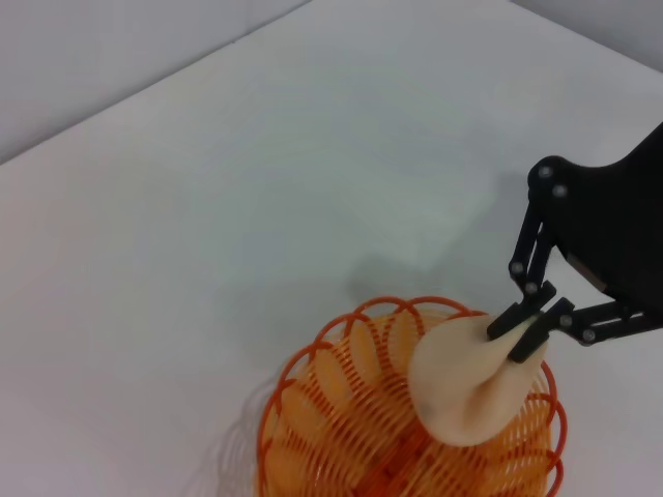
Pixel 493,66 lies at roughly 67.0 cm from the camera.
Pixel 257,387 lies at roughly 35.0 cm from the camera.
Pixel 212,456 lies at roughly 31.9 cm from the camera.
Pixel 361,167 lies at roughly 50.3 cm from the camera.
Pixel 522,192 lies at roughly 53.0 cm from the camera.
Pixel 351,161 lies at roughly 50.5 cm from the camera.
